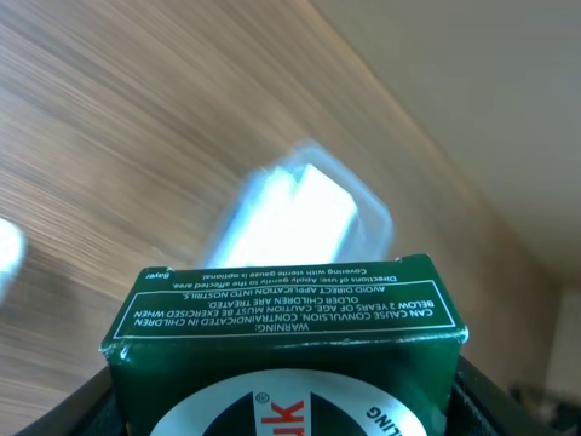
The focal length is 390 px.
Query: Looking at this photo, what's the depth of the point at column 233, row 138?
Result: about 15.5in
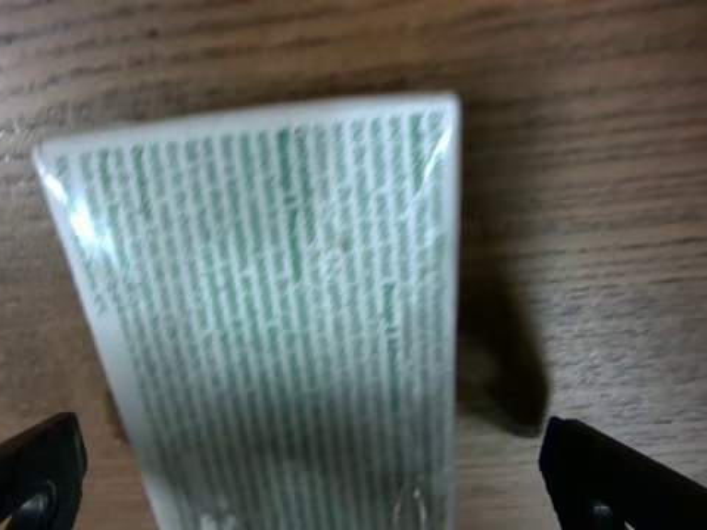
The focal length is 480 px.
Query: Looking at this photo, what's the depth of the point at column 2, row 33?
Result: about 2.8in
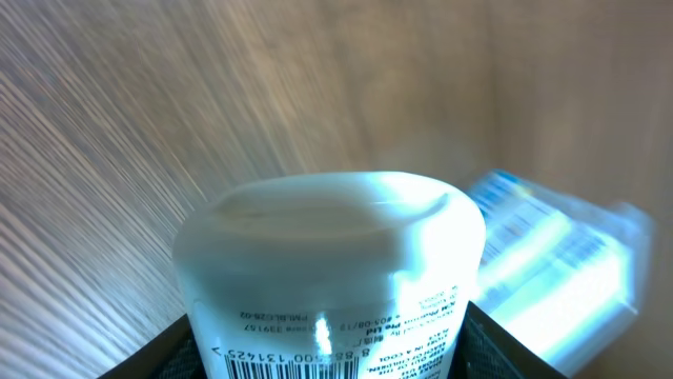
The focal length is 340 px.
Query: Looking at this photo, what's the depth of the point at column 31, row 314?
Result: about 6.9in
